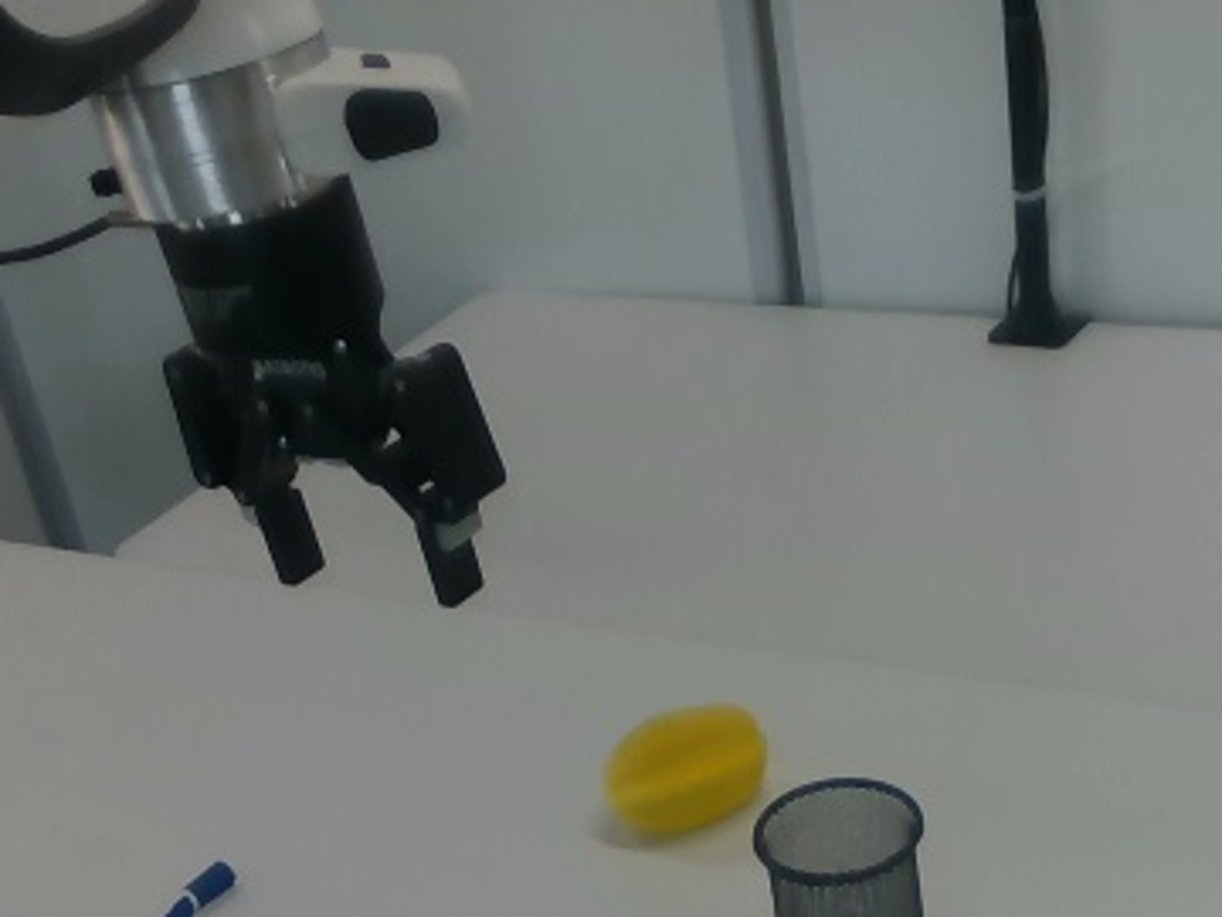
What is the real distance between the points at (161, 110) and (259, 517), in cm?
19.0
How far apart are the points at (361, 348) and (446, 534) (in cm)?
7.8
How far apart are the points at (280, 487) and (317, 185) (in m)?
0.147
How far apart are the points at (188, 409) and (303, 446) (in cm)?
6.2
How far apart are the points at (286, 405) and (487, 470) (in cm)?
8.7
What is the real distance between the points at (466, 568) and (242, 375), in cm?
11.7
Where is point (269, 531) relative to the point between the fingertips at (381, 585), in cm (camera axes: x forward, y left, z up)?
0.5, 4.8, 2.3
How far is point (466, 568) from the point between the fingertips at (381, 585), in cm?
5.8
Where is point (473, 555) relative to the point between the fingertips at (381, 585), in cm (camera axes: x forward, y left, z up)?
-3.9, -4.3, 0.9
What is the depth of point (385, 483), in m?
0.799
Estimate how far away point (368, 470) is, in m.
0.794
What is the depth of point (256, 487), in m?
0.847
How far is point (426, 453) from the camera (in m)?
0.778
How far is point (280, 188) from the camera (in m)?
0.735
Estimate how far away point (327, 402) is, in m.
0.792
